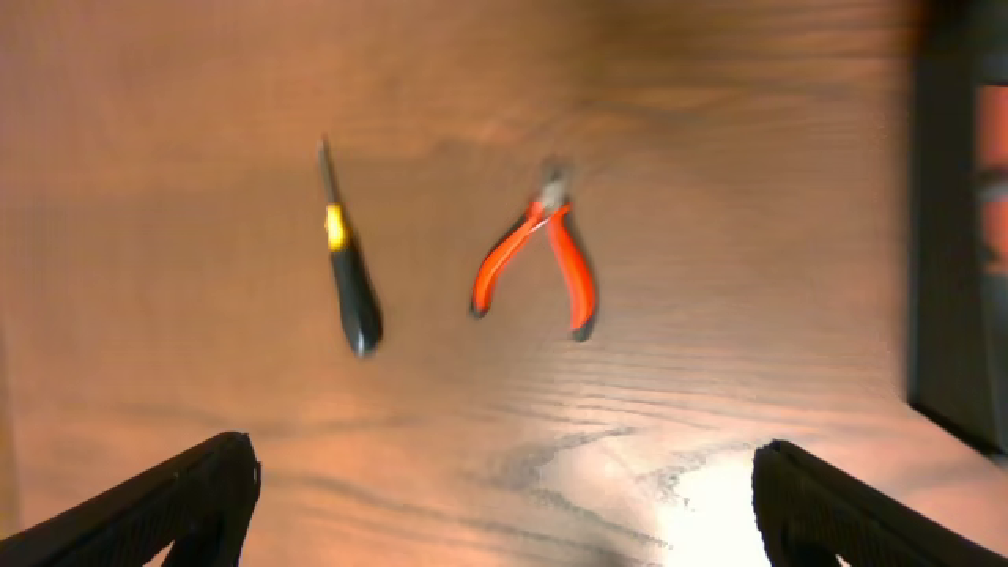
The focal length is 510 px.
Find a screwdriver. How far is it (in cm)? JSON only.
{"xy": [358, 304], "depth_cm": 34.6}
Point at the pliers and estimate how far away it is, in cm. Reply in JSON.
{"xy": [547, 211], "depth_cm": 31.2}
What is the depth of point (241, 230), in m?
0.383
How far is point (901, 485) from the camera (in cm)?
27.2
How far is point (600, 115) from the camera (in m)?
0.304
